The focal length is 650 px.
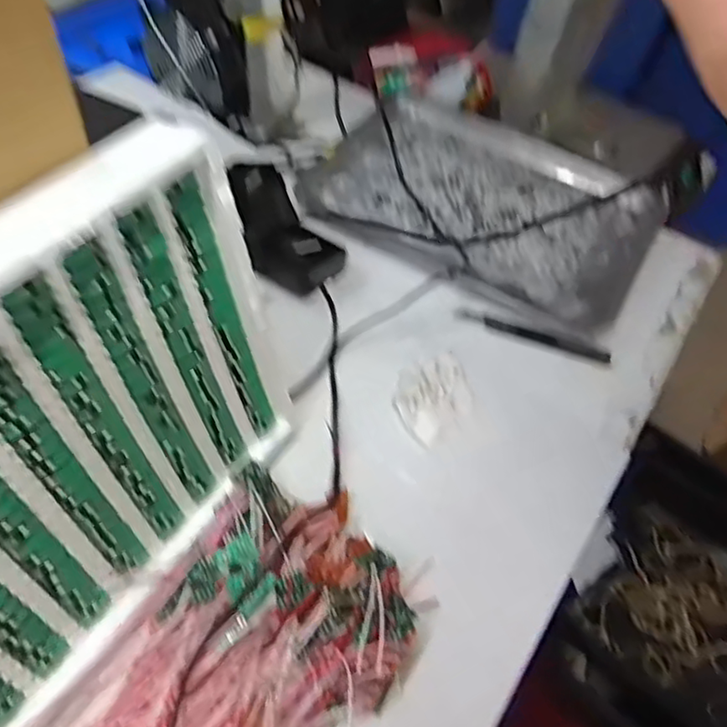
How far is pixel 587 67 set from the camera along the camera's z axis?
2.865ft

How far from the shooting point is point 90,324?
326 mm

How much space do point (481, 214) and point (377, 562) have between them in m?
0.424

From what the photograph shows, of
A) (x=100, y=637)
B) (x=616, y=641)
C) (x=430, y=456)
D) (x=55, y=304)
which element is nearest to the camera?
(x=55, y=304)

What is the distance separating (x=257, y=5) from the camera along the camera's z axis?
0.694 m

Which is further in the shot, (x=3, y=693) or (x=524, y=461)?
(x=524, y=461)

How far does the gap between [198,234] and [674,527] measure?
67.1 centimetres

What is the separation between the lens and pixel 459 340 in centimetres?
58.6

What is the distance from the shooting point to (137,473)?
390mm

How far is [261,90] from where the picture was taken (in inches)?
30.61

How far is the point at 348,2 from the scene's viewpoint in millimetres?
927

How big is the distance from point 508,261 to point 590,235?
10.1 cm

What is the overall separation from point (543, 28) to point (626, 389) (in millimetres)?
447

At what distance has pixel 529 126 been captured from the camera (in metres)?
0.844

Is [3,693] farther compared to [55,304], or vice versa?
[3,693]

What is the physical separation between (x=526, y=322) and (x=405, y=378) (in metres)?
0.142

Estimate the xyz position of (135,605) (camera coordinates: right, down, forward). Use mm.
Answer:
(-144, 153, 409)

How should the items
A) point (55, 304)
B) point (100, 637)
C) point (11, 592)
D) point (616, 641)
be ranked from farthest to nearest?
point (616, 641) > point (100, 637) > point (11, 592) > point (55, 304)

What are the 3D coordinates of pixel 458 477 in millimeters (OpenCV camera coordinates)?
(73, 88, 499)

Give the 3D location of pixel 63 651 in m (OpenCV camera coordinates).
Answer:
(-0.176, 0.168, 0.378)

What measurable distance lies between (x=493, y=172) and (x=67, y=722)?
65.7cm

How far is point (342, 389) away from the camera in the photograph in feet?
1.760

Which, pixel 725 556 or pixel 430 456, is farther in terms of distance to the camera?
pixel 725 556
